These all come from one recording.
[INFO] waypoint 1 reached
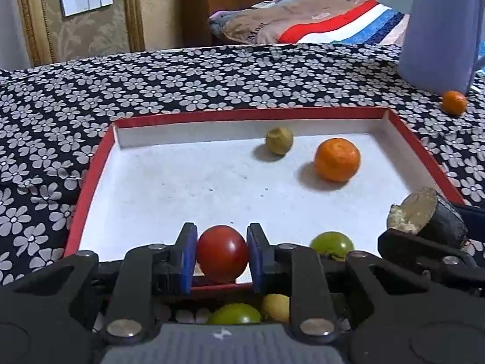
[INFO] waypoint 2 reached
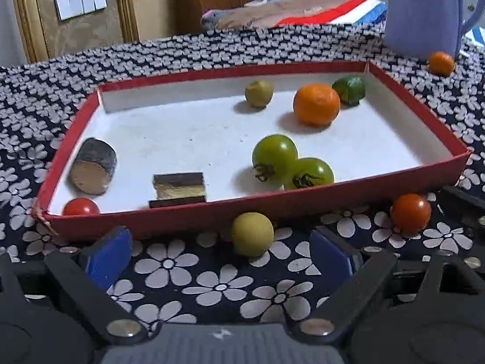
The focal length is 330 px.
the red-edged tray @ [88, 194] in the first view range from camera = 25.8 cm
